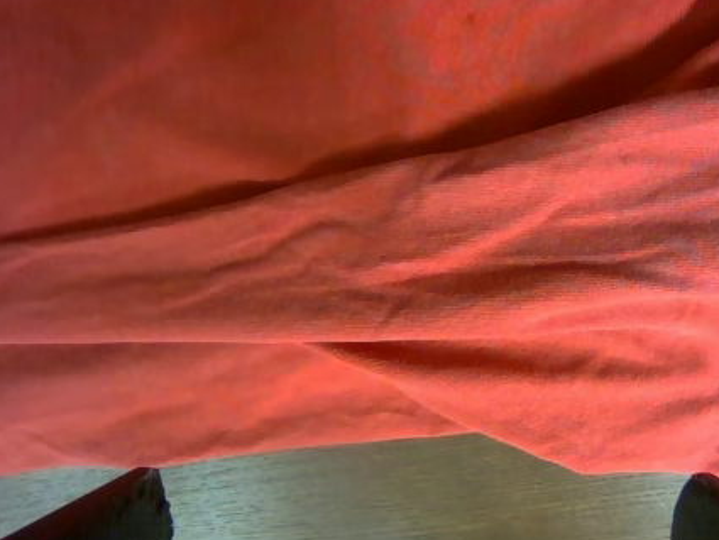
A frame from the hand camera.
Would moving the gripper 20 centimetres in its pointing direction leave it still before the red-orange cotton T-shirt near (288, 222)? No.
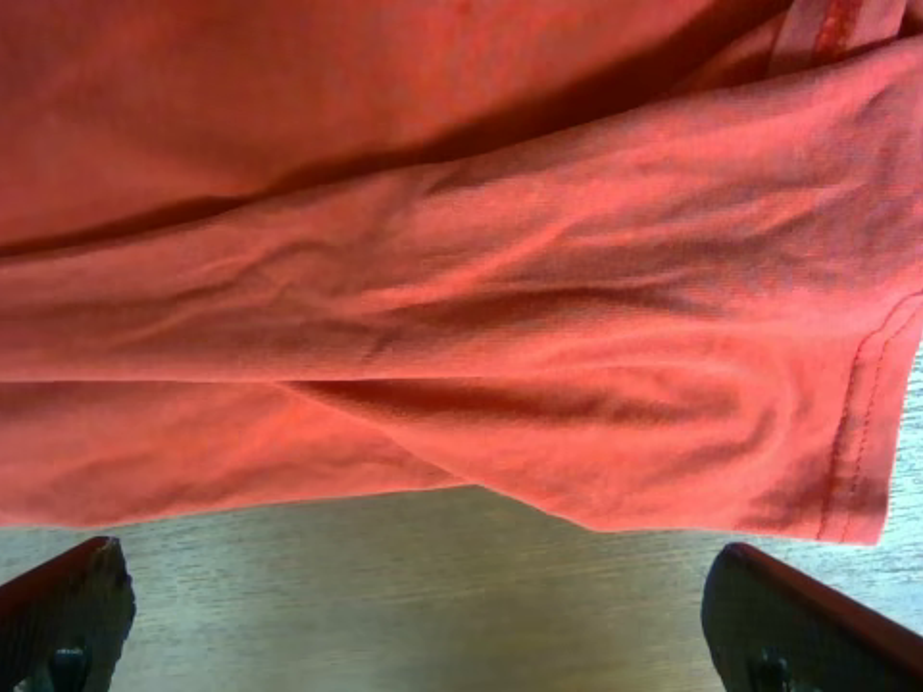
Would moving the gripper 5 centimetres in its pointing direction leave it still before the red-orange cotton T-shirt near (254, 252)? Yes.
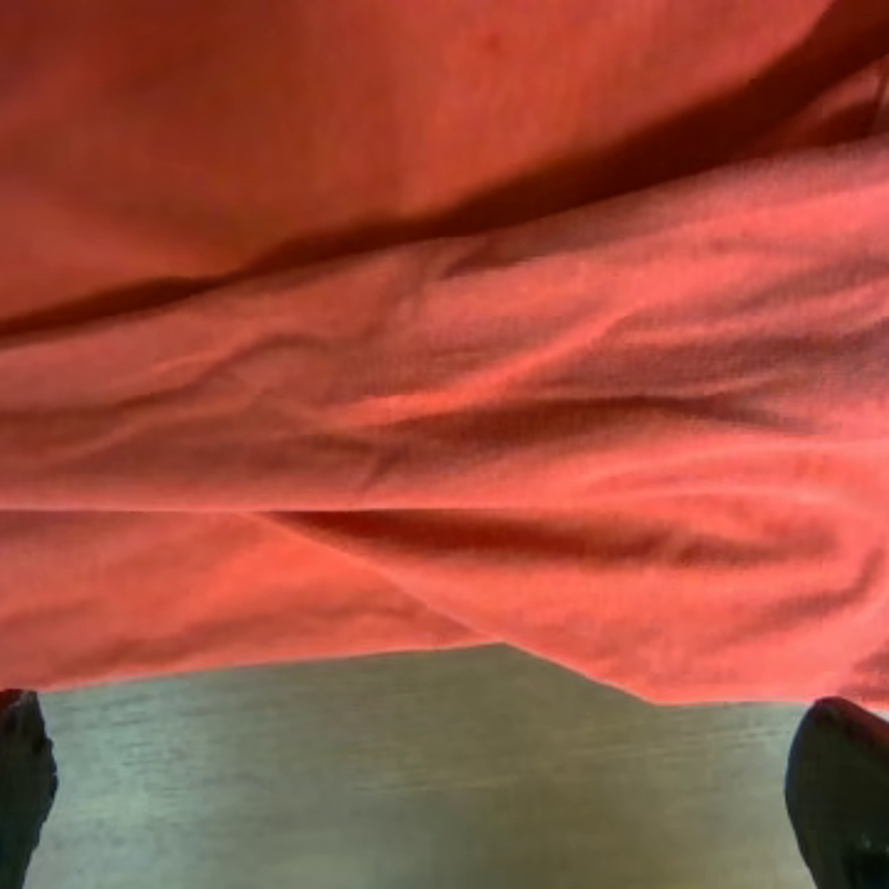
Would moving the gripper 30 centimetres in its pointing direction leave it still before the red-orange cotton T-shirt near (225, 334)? No.
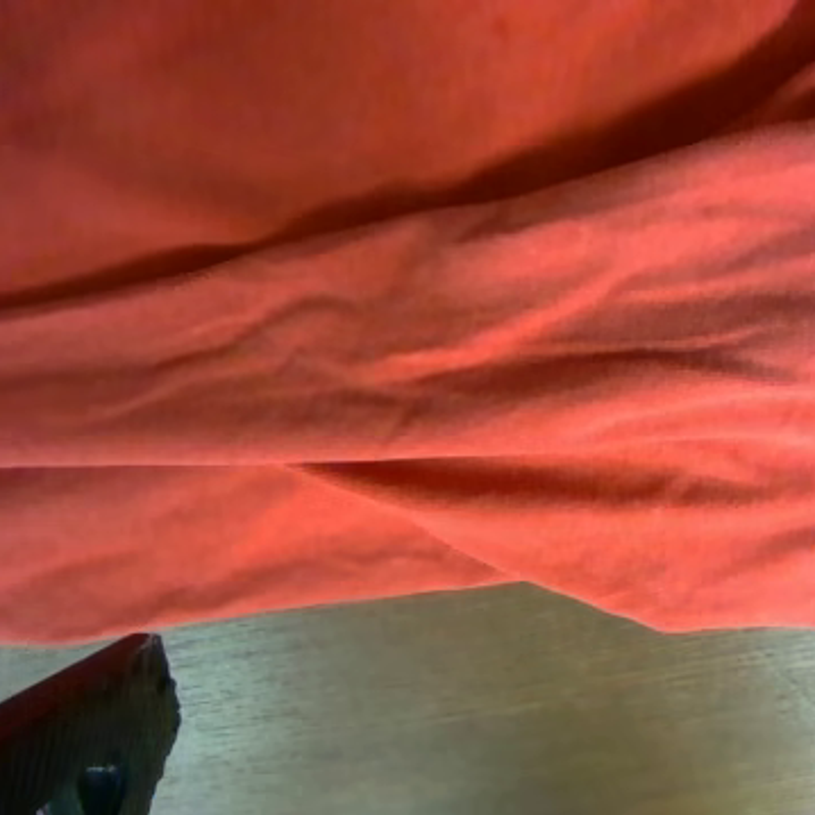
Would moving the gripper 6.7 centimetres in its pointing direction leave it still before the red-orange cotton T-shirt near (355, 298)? Yes.
